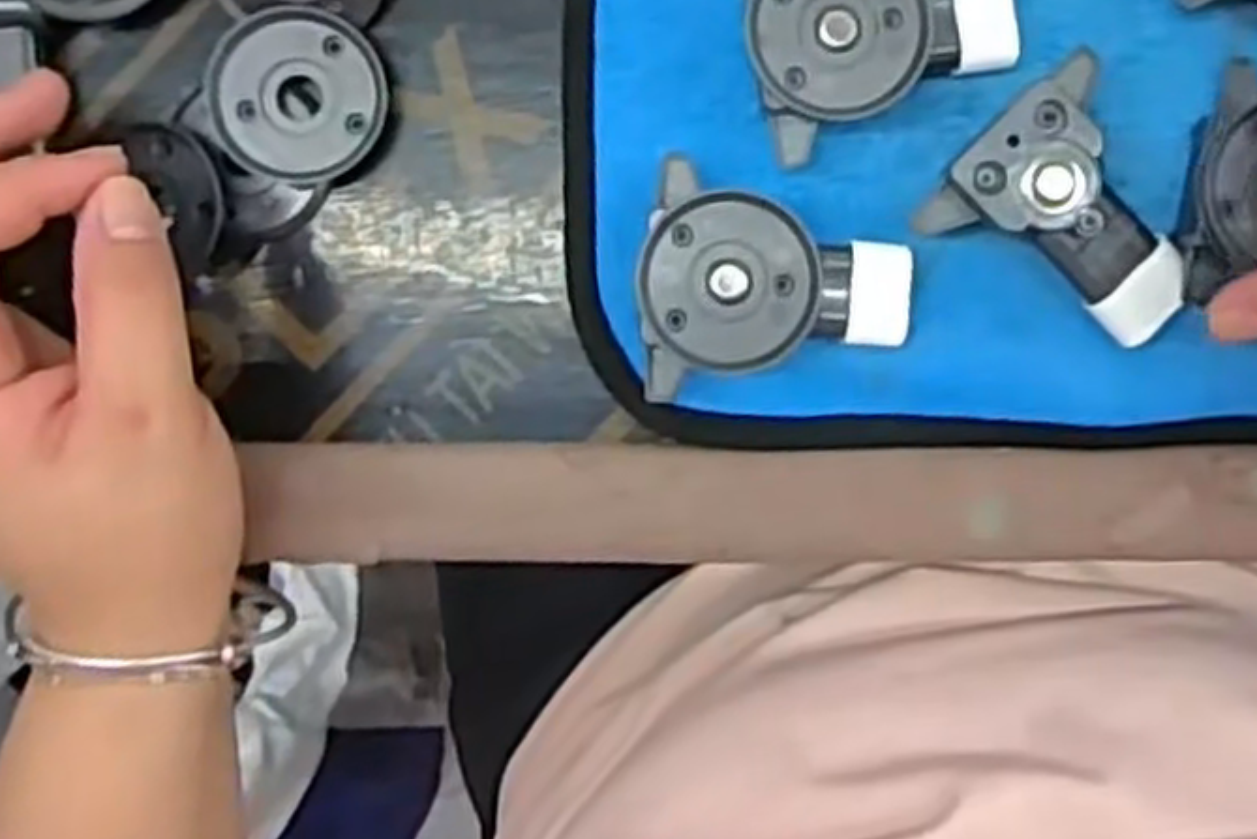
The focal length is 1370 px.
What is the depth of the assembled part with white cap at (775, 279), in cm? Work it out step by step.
Opposite edges: (634, 279), (914, 279)
Actual size ~ 6.8 cm
Apparent size = 914 - 634 = 280 px
Depth = focal length * actual size / apparent size = 1370 * 6.8 / 280 = 33.3 cm
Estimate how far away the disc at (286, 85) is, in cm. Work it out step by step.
Opposite edges: (203, 96), (391, 96)
Actual size ~ 4.7 cm
Apparent size = 391 - 203 = 188 px
Depth = focal length * actual size / apparent size = 1370 * 4.7 / 188 = 34.2 cm
